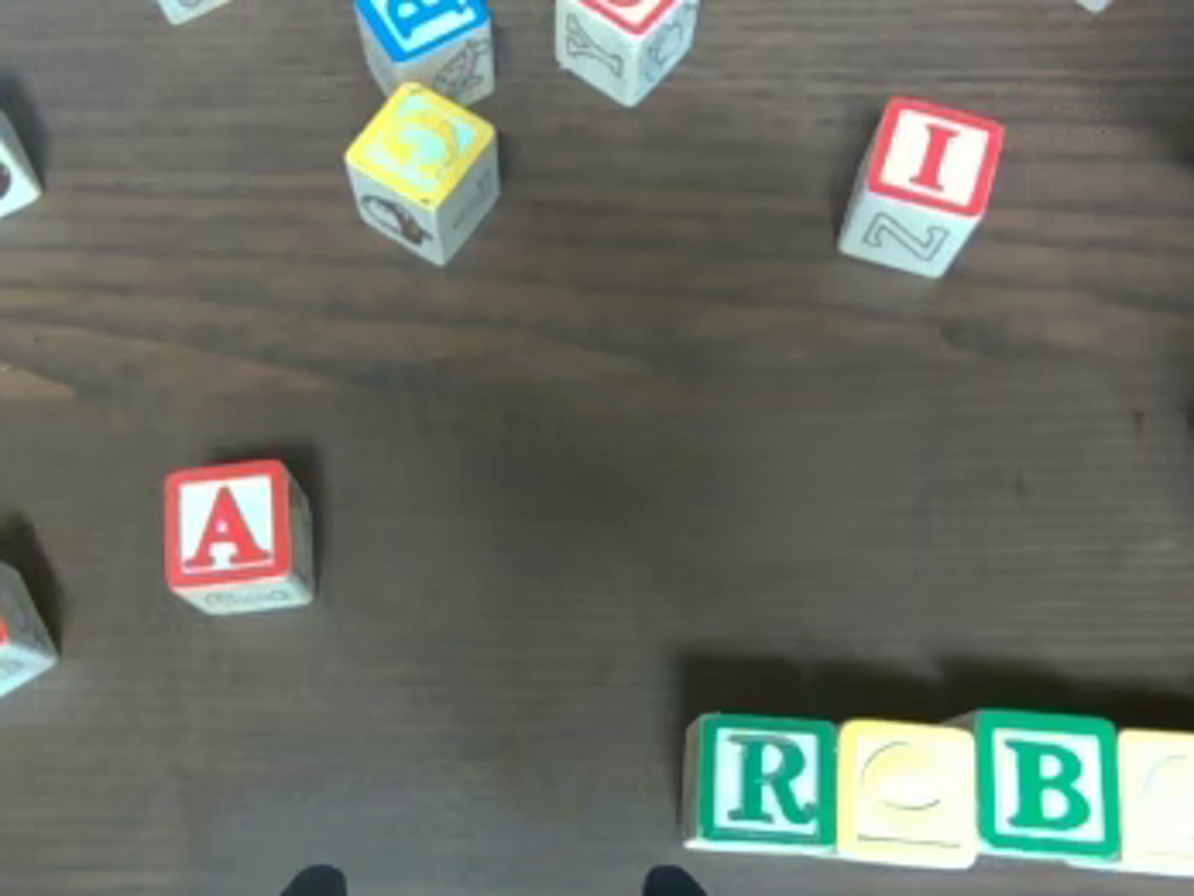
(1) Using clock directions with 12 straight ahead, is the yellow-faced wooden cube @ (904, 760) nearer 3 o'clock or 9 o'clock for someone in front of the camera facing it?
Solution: 9 o'clock
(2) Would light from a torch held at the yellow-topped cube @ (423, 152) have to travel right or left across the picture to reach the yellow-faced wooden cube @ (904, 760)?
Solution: right
